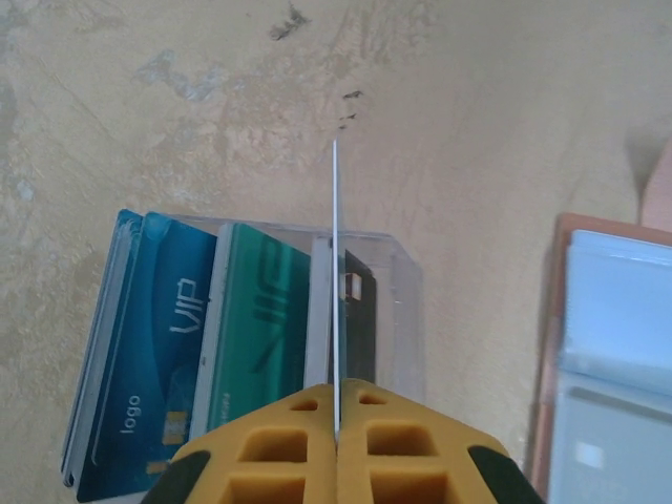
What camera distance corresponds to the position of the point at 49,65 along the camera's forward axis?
10.96 inches

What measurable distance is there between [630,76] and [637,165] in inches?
2.50

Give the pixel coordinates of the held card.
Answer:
[336, 263]

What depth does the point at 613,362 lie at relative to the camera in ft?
0.62

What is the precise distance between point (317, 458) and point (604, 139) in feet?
0.84

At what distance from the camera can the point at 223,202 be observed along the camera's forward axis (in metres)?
0.24

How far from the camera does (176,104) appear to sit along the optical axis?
26.1 cm

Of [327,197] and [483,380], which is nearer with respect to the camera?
[483,380]

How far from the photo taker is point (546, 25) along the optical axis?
10.51 inches

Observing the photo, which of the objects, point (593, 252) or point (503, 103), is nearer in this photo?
point (593, 252)

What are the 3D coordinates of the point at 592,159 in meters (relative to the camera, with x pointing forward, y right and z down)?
(0.233, 0.150, -0.052)

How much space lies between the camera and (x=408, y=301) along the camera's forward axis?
0.21 metres

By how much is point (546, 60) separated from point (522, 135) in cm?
6.1

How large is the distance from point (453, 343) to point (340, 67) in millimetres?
184

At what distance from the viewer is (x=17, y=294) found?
0.22 metres

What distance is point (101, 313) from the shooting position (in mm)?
136

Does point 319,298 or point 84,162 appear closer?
point 319,298

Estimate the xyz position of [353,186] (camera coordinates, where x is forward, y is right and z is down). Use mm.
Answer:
(235, 12, -36)

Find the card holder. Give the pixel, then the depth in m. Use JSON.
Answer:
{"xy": [620, 347], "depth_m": 0.189}
